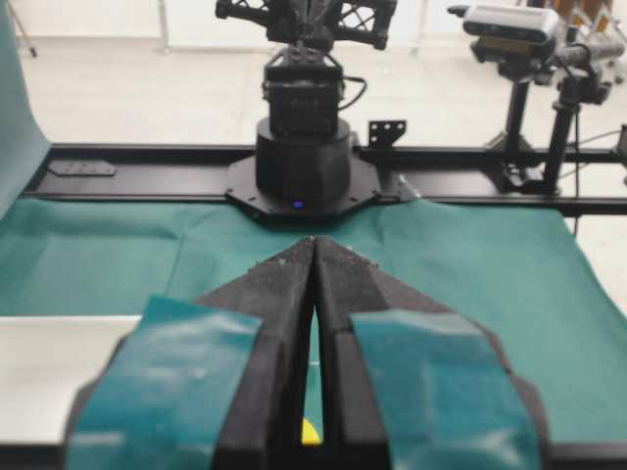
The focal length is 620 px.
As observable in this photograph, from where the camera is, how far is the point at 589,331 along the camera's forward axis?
23.72 inches

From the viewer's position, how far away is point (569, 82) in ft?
2.56

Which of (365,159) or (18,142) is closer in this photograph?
(18,142)

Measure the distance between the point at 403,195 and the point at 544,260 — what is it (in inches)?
7.70

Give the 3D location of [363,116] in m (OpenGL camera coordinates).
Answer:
(0.317, 0.600, -3.253)

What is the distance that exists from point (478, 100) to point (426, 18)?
1.19m

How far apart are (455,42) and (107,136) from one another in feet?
8.82

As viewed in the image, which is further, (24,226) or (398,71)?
(398,71)

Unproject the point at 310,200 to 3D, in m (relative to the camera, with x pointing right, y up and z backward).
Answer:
(0.009, 0.039, -0.789)

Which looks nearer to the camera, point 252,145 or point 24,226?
point 24,226

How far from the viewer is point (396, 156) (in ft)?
3.14

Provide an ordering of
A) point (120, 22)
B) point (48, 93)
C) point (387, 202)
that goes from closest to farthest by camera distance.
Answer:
point (387, 202)
point (48, 93)
point (120, 22)

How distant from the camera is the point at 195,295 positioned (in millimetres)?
638

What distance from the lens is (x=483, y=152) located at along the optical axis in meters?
0.96

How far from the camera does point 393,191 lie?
86.2cm

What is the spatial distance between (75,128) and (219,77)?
3.515ft

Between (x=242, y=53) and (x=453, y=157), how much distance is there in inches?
143.01

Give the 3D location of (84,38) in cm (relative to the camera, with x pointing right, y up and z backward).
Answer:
(-161.6, 142.5, -460.1)

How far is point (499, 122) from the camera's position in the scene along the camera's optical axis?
3.20 m

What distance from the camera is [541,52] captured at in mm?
665

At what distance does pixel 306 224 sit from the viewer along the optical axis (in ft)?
2.53

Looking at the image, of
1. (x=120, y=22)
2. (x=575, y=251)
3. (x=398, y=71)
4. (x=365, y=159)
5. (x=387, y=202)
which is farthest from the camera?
(x=120, y=22)

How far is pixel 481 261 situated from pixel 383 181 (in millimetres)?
234
